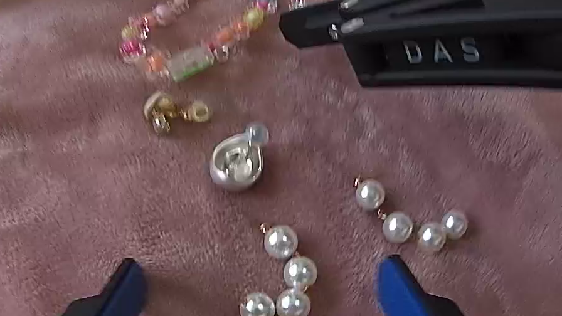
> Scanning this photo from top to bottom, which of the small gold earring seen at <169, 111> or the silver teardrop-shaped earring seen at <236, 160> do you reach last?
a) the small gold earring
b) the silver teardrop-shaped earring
b) the silver teardrop-shaped earring
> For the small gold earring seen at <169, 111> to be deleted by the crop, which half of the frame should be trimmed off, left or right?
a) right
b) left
b) left
